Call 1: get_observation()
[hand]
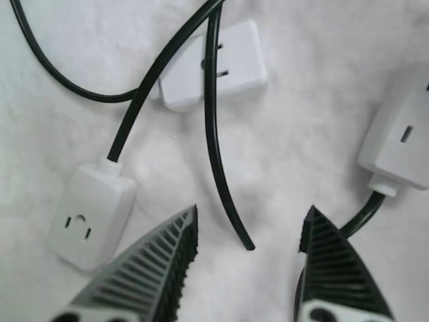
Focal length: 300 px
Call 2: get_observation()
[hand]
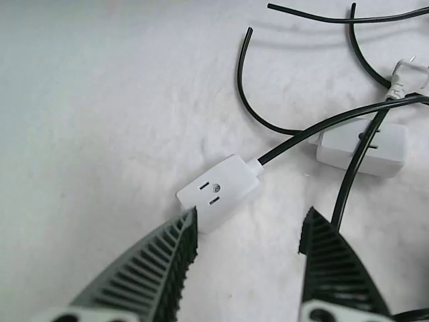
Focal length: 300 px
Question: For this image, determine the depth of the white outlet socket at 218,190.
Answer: about 16.8 centimeters

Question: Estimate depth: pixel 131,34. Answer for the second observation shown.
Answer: about 23.8 centimeters

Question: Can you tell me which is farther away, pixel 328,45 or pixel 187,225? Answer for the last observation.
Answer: pixel 328,45

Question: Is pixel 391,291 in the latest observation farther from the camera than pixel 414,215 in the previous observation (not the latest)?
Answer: yes

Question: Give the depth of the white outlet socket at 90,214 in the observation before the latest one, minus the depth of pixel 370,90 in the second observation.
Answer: -6.3 centimeters

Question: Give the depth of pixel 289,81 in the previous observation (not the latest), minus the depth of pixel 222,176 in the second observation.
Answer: -3.9 centimeters

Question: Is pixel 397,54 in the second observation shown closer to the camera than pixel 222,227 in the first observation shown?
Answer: no

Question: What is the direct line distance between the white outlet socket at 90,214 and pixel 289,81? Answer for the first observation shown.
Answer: about 10.3 centimeters

